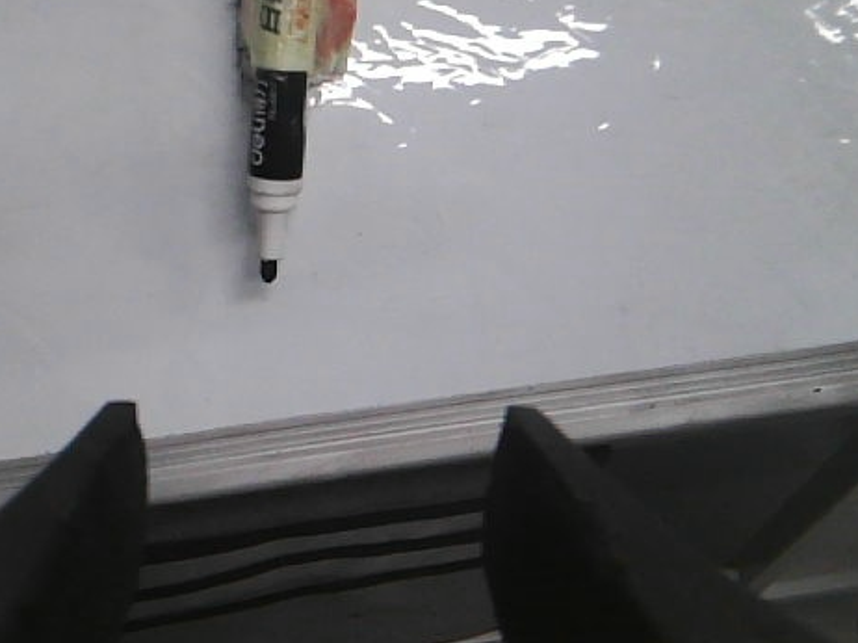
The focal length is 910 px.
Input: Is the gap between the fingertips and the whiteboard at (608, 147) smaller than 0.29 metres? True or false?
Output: true
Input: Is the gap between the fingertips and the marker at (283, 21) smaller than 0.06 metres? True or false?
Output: false
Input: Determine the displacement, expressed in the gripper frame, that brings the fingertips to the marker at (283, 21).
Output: left: 0.006 metres, then up: 0.037 metres, then forward: 0.123 metres
